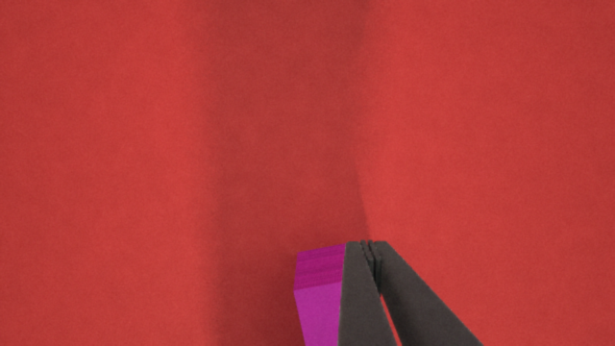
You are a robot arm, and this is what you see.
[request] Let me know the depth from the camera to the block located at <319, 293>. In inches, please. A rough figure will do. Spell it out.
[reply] seven inches
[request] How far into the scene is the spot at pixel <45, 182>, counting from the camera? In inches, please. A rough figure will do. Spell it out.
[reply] eight inches
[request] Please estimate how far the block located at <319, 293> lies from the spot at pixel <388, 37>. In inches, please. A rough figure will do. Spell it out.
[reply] six inches
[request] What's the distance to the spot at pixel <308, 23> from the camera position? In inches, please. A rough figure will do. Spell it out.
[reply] eight inches
